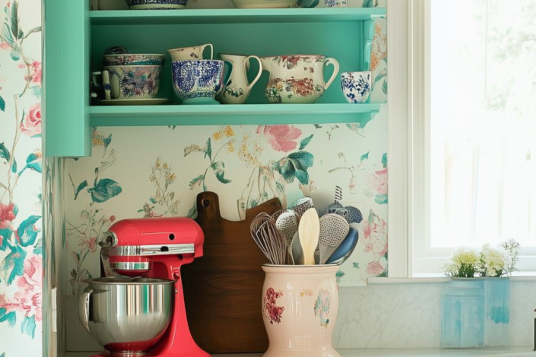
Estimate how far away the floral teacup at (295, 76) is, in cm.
255.5
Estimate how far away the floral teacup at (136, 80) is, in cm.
252.9
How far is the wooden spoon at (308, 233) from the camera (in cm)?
250.2
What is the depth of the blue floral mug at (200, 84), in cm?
251.6
